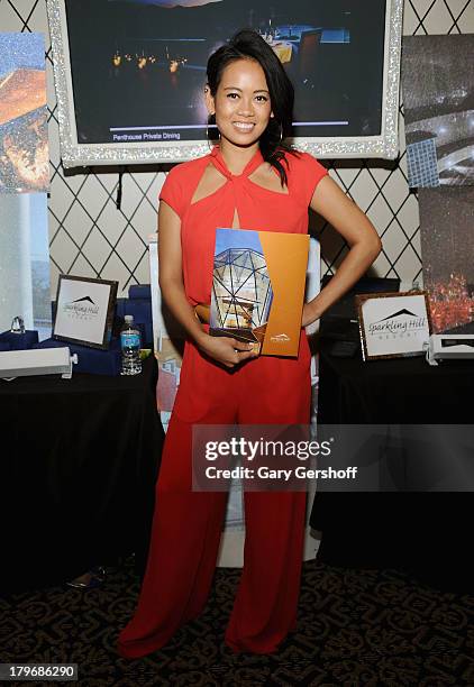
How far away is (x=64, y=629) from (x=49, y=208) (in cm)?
148

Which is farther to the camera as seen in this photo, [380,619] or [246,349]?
[380,619]

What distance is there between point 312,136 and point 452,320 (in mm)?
829

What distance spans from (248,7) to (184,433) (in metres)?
1.43

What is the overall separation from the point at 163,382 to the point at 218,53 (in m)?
1.08

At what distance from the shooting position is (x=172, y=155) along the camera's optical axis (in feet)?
7.20

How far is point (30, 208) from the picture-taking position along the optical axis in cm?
224

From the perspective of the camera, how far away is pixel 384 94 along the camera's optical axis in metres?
2.18

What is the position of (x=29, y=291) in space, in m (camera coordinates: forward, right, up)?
(2.23, -0.75, 0.19)

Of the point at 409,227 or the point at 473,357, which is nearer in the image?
the point at 473,357

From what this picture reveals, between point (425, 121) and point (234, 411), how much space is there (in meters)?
1.36

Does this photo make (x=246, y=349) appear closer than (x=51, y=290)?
Yes

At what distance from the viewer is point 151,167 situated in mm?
2307

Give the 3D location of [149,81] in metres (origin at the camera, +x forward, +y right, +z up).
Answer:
(2.12, -0.30, 0.91)

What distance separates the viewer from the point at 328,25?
2088mm

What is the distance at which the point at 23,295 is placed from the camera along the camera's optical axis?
2.23 meters

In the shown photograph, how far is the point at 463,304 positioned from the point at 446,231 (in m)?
0.30

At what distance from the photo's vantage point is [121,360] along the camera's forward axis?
196cm

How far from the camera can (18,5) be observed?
2.15 m

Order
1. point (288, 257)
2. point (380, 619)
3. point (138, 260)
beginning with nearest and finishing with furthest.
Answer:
point (288, 257) → point (380, 619) → point (138, 260)

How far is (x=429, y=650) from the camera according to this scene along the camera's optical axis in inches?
71.2

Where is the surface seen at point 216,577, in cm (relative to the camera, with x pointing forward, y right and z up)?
(217, -7, -83)

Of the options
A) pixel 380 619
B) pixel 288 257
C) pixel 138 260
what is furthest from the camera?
pixel 138 260
